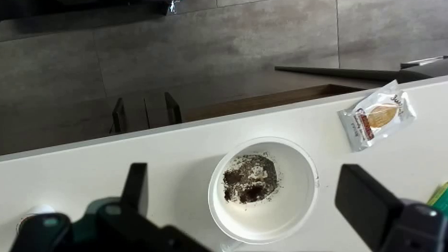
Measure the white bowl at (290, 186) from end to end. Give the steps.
True span ≈ 15.1 cm
Opposite edges: (245, 242), (280, 138)
Span in the image = √((280 - 245)² + (242 - 138)²) = 110 px
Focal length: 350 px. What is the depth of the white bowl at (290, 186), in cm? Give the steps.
Depth = focal length · true span / span in the image = 350 · 15.1 / 110 = 48.0 cm
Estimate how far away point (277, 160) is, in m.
0.506
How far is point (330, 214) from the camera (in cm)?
55.1
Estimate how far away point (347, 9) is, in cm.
145.6
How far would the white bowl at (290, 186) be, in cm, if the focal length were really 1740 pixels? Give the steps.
Depth = focal length · true span / span in the image = 1740 · 15.1 / 110 = 238.9 cm
